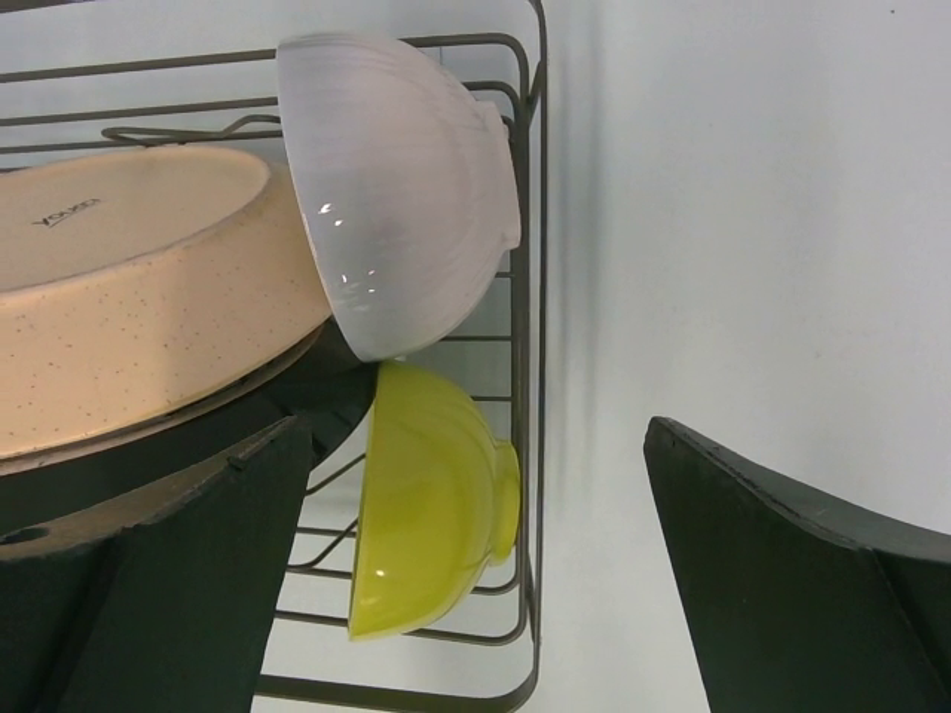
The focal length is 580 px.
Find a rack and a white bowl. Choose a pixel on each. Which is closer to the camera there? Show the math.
Rack: pixel (526, 100), depth ≈ 28.3 cm
White bowl: pixel (401, 162), depth ≈ 17.5 cm
Comparison: 17.5 < 28.3
Closer to the camera: white bowl
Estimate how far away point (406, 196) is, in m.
0.18
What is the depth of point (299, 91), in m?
0.17
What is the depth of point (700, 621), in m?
0.11
